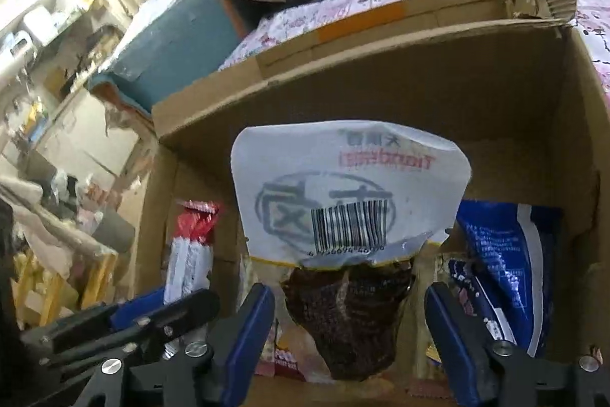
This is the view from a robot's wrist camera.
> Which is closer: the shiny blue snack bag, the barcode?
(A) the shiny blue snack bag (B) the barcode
B
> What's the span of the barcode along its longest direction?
2.5 centimeters
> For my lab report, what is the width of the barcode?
1.7 centimeters
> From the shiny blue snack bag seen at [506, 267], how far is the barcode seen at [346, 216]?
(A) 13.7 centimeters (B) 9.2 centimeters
B
